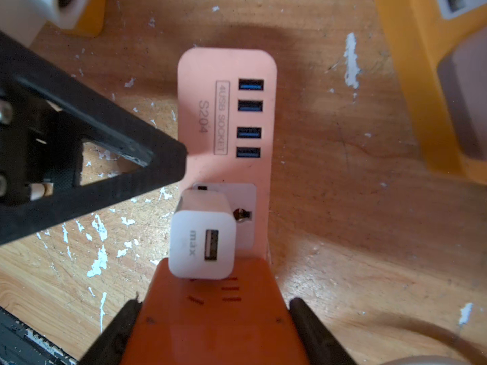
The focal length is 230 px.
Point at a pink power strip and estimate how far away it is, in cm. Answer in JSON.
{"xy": [195, 82], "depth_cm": 11.0}
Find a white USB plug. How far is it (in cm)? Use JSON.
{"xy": [201, 240], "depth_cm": 8.8}
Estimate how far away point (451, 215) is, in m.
0.118
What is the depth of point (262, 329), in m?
0.075
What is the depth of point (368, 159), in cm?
12.9
